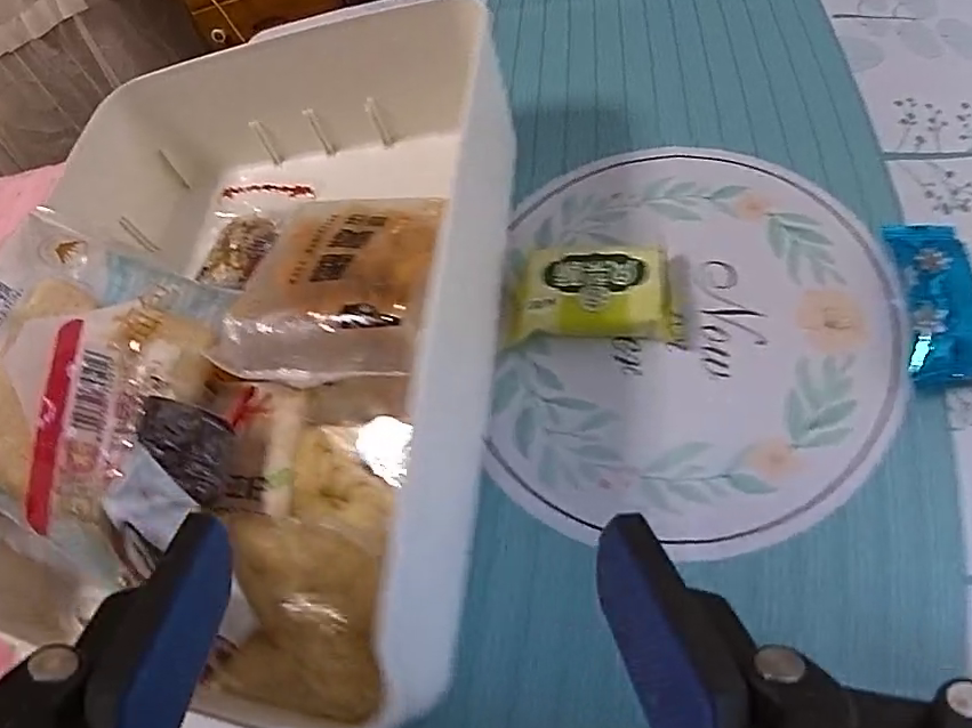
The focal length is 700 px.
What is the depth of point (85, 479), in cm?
24.8
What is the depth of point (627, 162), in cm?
33.3
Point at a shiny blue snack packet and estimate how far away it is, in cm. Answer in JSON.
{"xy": [940, 290], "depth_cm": 22.0}
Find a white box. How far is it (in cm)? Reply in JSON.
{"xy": [395, 99], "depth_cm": 36.7}
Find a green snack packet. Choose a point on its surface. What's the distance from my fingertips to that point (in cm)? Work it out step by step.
Where the fingertips would meet: at (420, 535), depth ≈ 12.9 cm
Green snack packet: at (572, 290), depth ≈ 28.5 cm
Forward = object depth − fingertip depth = 28.5 − 12.9 = 15.6 cm
Right of the fingertips ≈ 6.5 cm
Down from the fingertips ≈ -5.8 cm
Total distance = √(forward² + right² + down²) = √(15.6² + 6.5² + (-5.8)²) = 17.9 cm
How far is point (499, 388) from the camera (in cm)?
29.4
